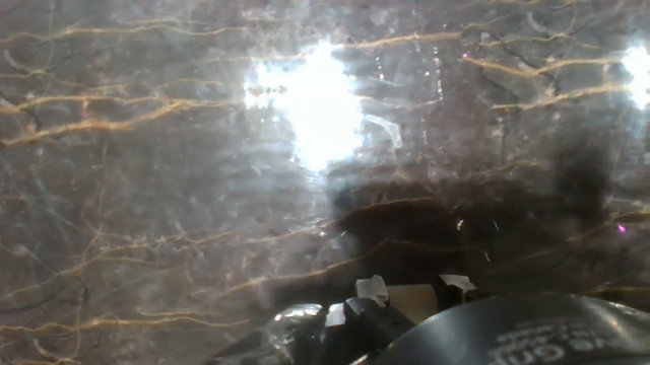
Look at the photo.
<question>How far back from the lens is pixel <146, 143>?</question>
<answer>About 0.23 m.</answer>
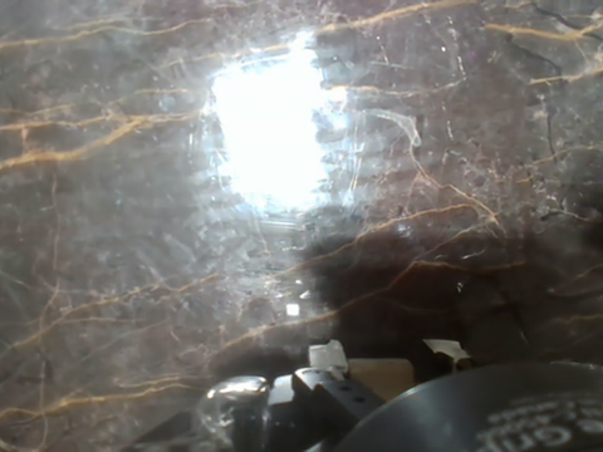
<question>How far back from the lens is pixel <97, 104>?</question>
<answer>About 0.23 m.</answer>
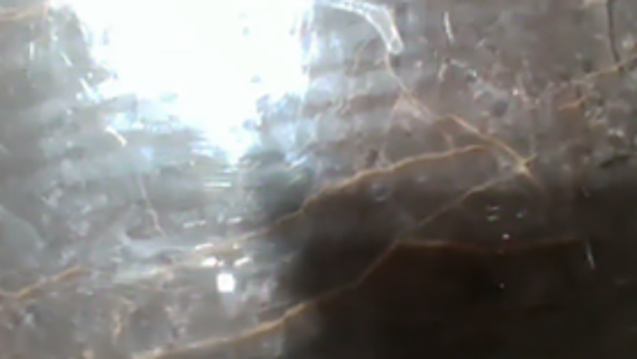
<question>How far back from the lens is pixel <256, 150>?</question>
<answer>About 0.26 m.</answer>
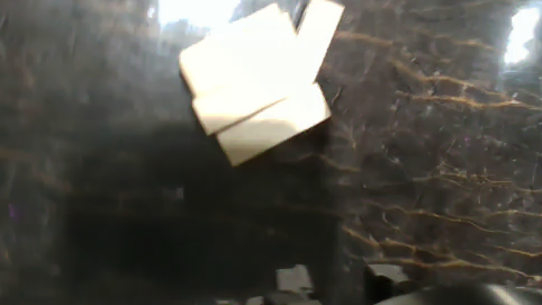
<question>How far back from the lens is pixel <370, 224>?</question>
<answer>About 0.45 m.</answer>
